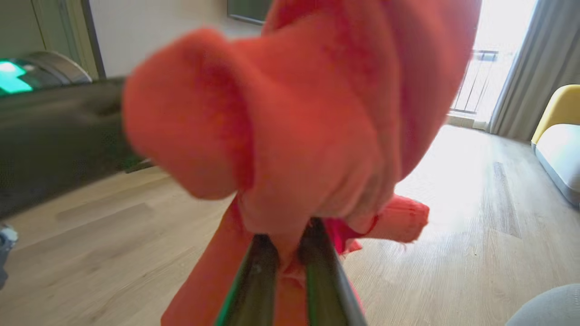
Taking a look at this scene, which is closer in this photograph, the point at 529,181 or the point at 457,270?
the point at 457,270

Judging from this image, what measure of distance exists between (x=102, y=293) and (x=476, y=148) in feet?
9.03

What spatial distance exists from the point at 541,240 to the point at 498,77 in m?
2.65

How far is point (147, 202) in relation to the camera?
1049 millimetres

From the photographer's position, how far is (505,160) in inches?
71.28

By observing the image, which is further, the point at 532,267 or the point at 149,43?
the point at 149,43

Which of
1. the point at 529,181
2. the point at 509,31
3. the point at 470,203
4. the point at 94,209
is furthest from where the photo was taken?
the point at 509,31

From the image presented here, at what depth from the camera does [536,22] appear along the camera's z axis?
88.29 inches

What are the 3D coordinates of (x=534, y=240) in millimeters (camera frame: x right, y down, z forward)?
(1055, 331, 924)

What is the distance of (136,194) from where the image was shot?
43.80 inches

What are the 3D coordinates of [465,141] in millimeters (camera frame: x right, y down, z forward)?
(1791, -217, 2262)

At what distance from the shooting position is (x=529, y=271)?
0.77 m

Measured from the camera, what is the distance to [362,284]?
27.67 inches

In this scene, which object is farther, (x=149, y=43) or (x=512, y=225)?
(x=149, y=43)

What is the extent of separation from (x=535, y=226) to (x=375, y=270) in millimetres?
920

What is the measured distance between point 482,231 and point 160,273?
4.229 ft

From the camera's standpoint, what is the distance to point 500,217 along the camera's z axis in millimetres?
1079

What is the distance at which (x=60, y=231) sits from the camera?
0.86m

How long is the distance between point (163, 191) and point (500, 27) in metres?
3.85

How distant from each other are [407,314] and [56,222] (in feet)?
4.39

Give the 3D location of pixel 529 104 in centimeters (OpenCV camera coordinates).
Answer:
(273.0, -67.3, 244.8)

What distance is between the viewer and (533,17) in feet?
7.37

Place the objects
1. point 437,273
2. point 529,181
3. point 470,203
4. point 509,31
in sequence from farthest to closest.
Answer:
1. point 509,31
2. point 529,181
3. point 470,203
4. point 437,273
